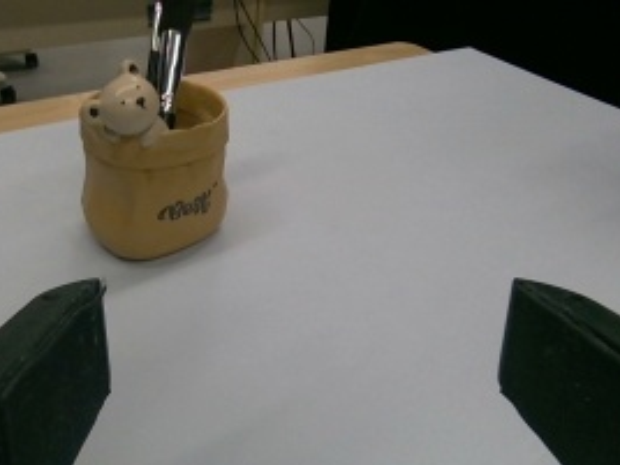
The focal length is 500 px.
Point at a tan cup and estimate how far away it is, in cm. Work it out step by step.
Pixel: (156, 190)
Edges: (86, 168), (223, 168)
Size in pixels = 223 − 86 = 137 px
True size ≈ 7.3 cm
Depth = focal length × true size / size in pixels = 500 × 7.3 / 137 = 26.6 cm
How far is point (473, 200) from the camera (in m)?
0.37
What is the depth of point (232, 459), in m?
0.20
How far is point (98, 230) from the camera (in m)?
0.28
